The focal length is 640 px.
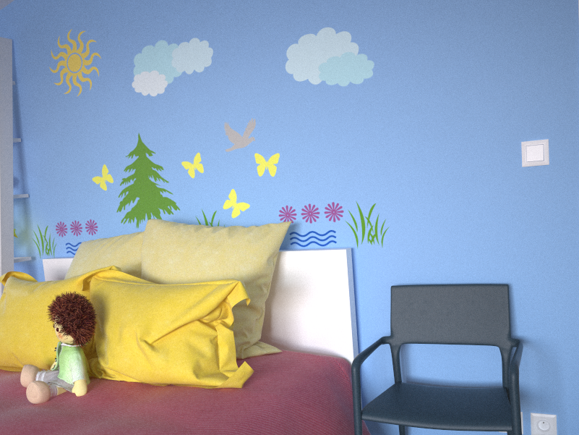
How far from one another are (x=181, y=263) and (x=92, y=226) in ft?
2.79

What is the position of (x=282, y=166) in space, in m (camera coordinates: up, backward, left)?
(0.19, -2.50, 0.03)

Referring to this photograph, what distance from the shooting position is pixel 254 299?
2267mm

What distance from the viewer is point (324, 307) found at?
2373 millimetres

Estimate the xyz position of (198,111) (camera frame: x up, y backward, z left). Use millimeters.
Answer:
(429, -2647, 373)

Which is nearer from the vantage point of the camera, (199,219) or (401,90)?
(401,90)

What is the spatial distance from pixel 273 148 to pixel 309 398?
3.25 ft

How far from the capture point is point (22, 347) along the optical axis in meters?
2.21

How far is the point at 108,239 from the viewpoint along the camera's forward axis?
2.63m

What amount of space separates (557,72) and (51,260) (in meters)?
2.25

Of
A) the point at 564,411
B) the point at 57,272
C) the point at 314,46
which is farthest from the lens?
the point at 57,272

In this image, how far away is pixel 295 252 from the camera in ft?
7.90

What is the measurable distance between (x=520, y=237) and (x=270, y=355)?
932 mm

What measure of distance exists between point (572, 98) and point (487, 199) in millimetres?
391

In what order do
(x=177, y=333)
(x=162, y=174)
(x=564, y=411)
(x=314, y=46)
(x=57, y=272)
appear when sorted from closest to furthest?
(x=177, y=333), (x=564, y=411), (x=314, y=46), (x=162, y=174), (x=57, y=272)

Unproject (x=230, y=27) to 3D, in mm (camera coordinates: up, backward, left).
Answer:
(736, -2550, 232)

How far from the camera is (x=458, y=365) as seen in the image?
88.9 inches

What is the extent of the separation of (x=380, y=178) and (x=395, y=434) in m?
0.96

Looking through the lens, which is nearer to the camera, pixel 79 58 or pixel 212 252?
pixel 212 252

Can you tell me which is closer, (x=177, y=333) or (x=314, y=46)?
(x=177, y=333)

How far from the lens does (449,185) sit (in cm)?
223

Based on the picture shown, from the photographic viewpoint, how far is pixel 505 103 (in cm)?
213

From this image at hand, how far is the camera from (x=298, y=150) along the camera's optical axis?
8.08 ft
